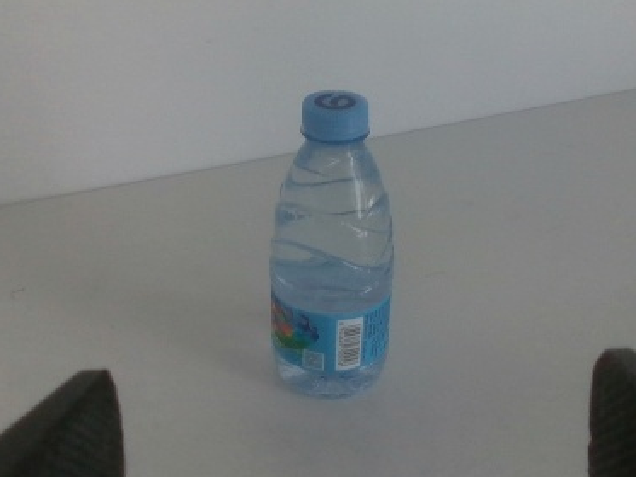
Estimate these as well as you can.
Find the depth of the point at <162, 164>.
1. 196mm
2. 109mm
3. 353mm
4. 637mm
4.

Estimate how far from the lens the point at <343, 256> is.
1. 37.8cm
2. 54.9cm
1.

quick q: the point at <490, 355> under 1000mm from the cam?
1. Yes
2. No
1.

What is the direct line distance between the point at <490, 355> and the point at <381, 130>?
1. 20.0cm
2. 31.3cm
2.

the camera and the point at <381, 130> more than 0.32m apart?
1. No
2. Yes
2.

